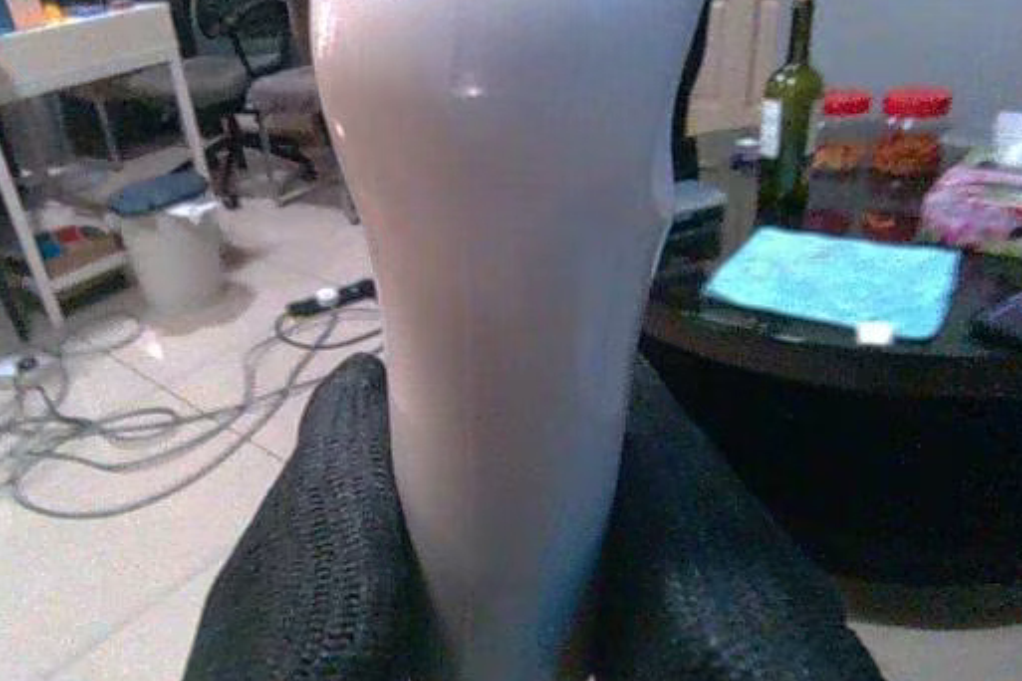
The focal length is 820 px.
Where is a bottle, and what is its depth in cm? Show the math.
Location: (793, 92)
Edges: (765, 94), (820, 102)
Size in pixels = √((820 - 765)² + (102 - 94)²) = 56 px
True size ≈ 6.4 cm
Depth = focal length · true size / size in pixels = 820 · 6.4 / 56 = 93.7 cm
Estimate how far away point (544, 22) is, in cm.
6.8
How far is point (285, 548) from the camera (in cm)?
6.1
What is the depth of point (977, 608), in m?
0.939
